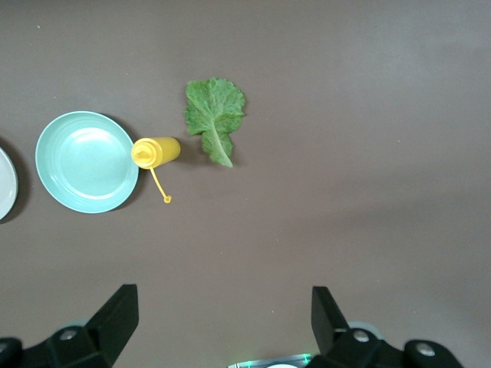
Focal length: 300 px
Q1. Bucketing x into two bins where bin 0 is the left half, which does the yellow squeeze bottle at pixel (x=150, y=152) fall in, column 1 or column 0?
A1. column 0

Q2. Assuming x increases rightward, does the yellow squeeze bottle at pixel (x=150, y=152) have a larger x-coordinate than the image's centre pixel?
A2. no

